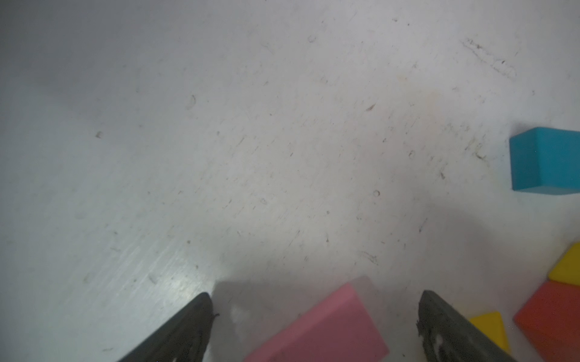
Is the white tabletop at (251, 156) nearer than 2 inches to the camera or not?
No

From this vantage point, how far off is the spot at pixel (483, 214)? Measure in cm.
10.9 centimetres

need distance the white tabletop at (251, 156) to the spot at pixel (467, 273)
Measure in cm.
12.4 centimetres

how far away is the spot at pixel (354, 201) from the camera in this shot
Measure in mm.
106 millimetres

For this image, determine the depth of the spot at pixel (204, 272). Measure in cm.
9.6 centimetres

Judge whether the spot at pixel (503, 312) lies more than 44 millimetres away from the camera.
Yes

